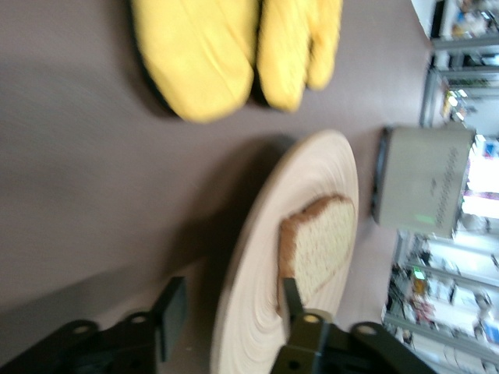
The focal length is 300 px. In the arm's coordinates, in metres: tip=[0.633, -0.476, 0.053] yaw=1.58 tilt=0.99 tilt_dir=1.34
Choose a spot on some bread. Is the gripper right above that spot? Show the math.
Bread: at (317, 235)
Going straight down, the gripper lands at: (163, 274)
Gap right in the picture ≈ 0.136 m
Gap up in the picture ≈ -0.015 m (measured in the arm's xy plane; from this camera angle, the point appears above the landing spot)
Picture right, in the arm's axes = (cos(yaw), sin(yaw)) = (cos(1.58), sin(1.58)) = (-0.009, 1.000)
Picture up, in the arm's axes = (-sin(yaw), cos(yaw)) = (-1.000, -0.009)
Move = gap right · picture right + gap up · picture up = 0.136 · (-0.009, 1.000) + (-0.015) · (-1.000, -0.009) = (0.014, 0.136) m
Goal = tip + move = (0.633, -0.476) + (0.014, 0.136) = (0.647, -0.340) m
Length of the move = √(0.014² + 0.136²) = 0.137 m
Lined up (within 0.02 m)? 0.137 ≥ 0.02, so no
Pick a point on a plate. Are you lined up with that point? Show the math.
Plate: at (316, 169)
Going straight down, the gripper lands at: (163, 274)
Gap right in the picture ≈ 0.143 m
Gap up in the picture ≈ 0.046 m
Picture right, in the arm's axes = (cos(yaw), sin(yaw)) = (cos(1.58), sin(1.58)) = (-0.009, 1.000)
Picture up, in the arm's axes = (-sin(yaw), cos(yaw)) = (-1.000, -0.009)
Move = gap right · picture right + gap up · picture up = 0.143 · (-0.009, 1.000) + 0.046 · (-1.000, -0.009) = (-0.047, 0.143) m
Goal = tip + move = (0.633, -0.476) + (-0.047, 0.143) = (0.586, -0.333) m
Length of the move = √((-0.047)² + 0.143²) = 0.151 m
Lined up (within 0.02 m)? 0.151 ≥ 0.02, so no
